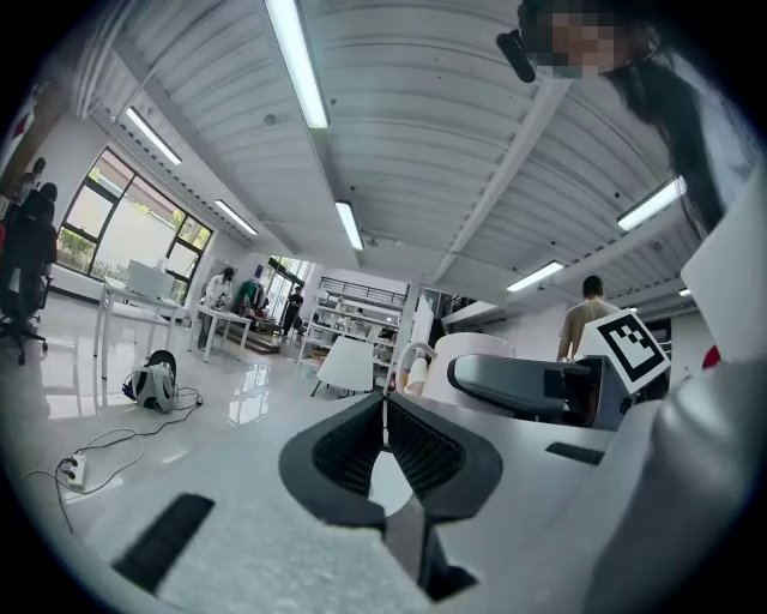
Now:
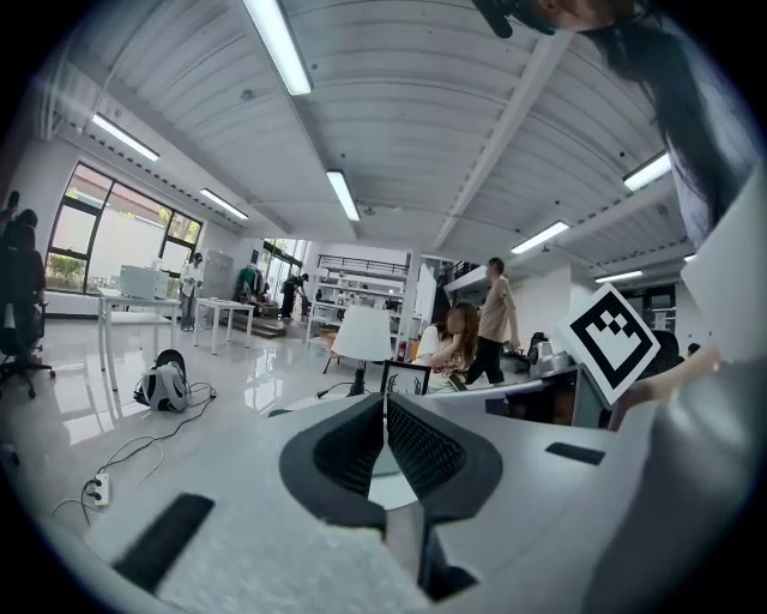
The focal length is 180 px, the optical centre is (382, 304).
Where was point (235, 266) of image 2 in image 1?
[238, 278]
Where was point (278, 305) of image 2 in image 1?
[275, 321]
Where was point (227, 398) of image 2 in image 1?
[212, 407]
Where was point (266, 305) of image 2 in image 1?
[263, 320]
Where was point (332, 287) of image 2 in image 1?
[330, 310]
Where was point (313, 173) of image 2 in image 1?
[323, 201]
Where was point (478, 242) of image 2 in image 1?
[476, 279]
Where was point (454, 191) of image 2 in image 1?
[454, 229]
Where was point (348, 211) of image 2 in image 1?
[352, 240]
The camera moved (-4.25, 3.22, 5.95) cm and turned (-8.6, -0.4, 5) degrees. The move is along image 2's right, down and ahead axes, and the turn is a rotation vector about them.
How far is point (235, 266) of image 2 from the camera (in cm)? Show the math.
Same point in image 1: (238, 278)
Lens distortion: too large to triangulate
Depth ~ 426.3 cm
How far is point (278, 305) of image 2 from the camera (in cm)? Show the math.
Same point in image 1: (275, 321)
Lens distortion: too large to triangulate
Depth ~ 504.9 cm
